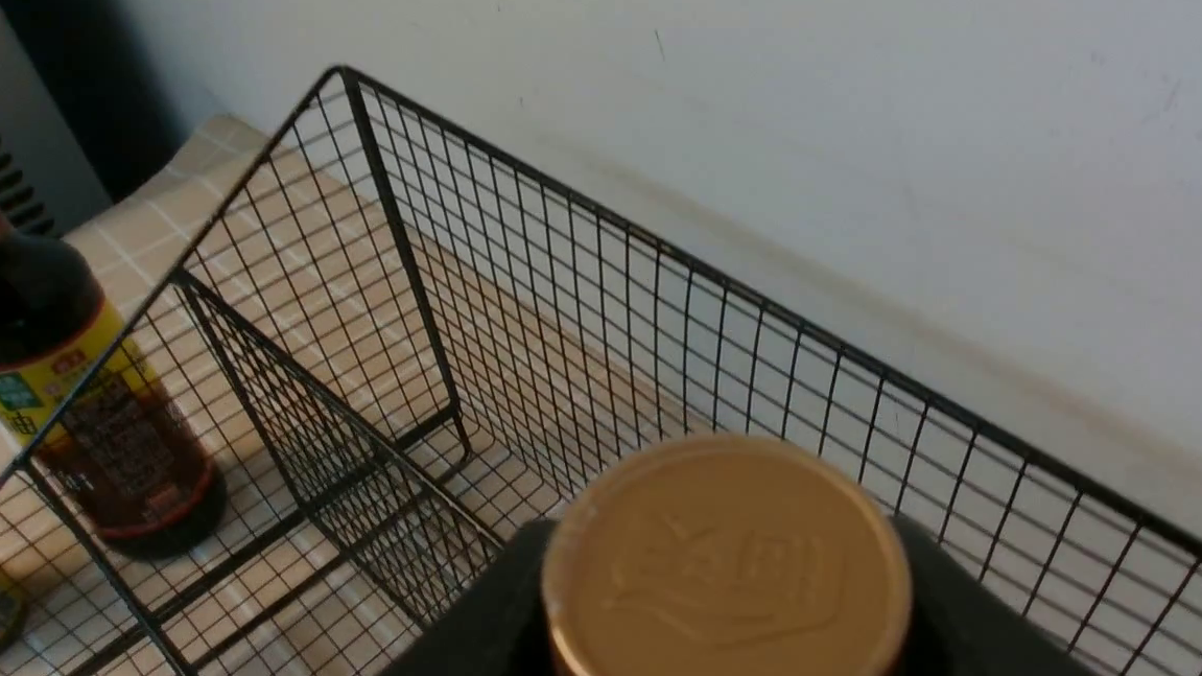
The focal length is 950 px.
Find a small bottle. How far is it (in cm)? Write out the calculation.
Position in the image: (728, 575)
Opposite edges: (544, 565), (906, 565)
Span in pixels = 906 - 544 = 362 px
Real span ≈ 3.3 cm
Depth = focal length × real span / span in pixels = 950 × 3.3 / 362 = 8.7 cm
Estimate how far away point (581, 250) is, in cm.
52.5
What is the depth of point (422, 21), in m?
0.504
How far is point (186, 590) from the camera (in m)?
0.476
